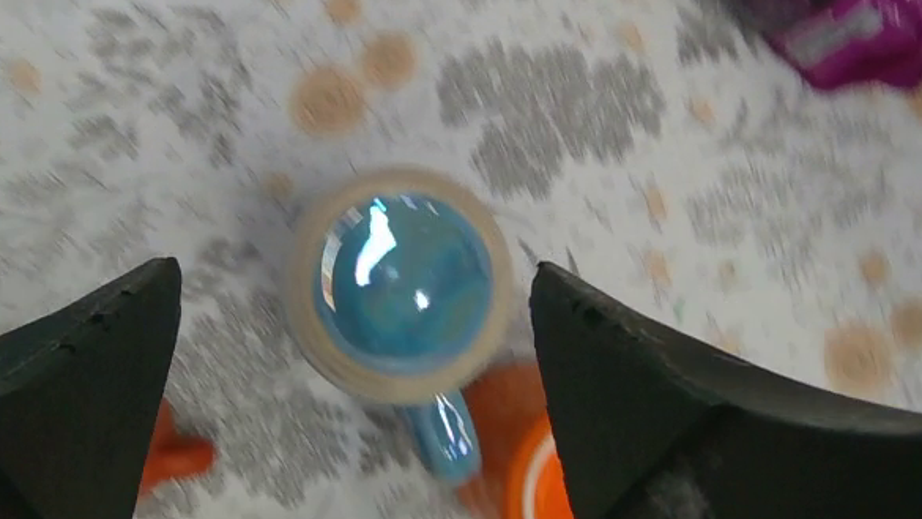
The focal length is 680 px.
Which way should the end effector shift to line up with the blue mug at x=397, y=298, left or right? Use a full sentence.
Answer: To bring the tool in line with the blue mug at x=397, y=298, nudge it right.
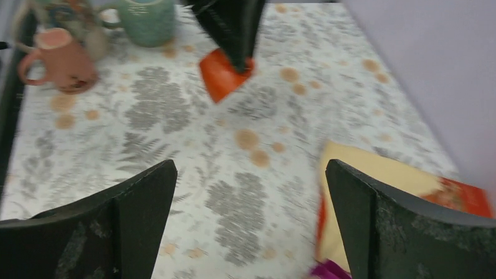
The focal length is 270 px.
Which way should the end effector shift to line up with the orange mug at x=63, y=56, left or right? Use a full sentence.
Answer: To bring the tool in line with the orange mug at x=63, y=56, nudge it left.
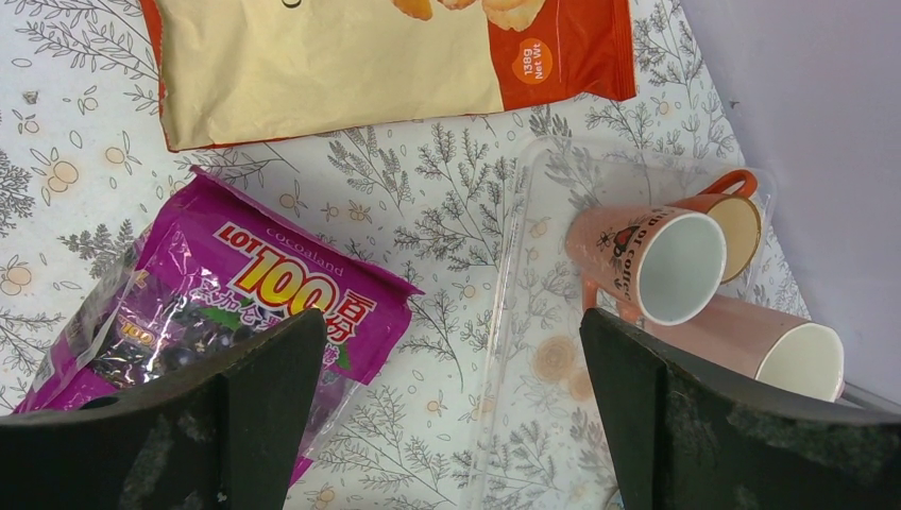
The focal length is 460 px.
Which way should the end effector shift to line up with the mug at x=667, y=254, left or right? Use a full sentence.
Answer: To bring the tool in line with the mug at x=667, y=254, nudge it right.
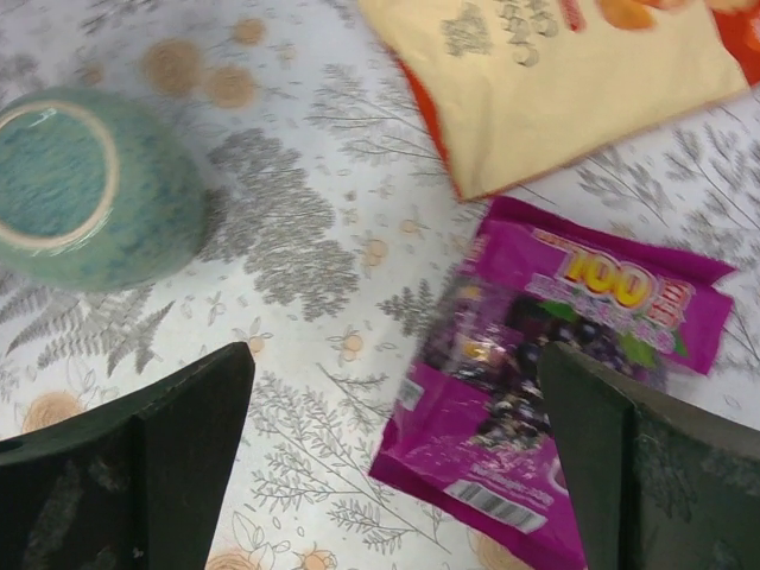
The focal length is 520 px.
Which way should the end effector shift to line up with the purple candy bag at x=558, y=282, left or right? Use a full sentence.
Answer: To bring the tool in line with the purple candy bag at x=558, y=282, nudge it right.
